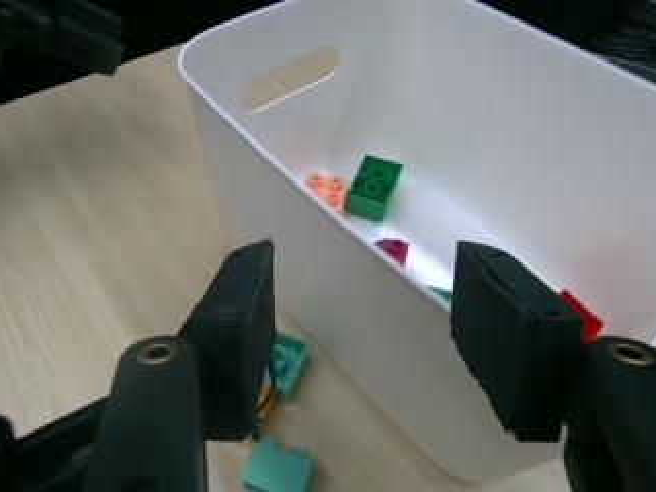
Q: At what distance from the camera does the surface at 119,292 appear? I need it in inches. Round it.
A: That's 12 inches.
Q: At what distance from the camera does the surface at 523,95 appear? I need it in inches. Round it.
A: That's 11 inches.
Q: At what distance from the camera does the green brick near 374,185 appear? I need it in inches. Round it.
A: That's 13 inches.
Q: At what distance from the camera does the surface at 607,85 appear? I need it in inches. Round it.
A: That's 9 inches.
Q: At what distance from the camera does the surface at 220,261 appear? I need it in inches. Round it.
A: That's 13 inches.
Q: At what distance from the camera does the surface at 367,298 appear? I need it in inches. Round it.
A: That's 7 inches.
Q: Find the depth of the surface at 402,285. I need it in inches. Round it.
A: About 6 inches from the camera.
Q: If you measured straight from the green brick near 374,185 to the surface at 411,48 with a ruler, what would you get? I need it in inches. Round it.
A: 4 inches
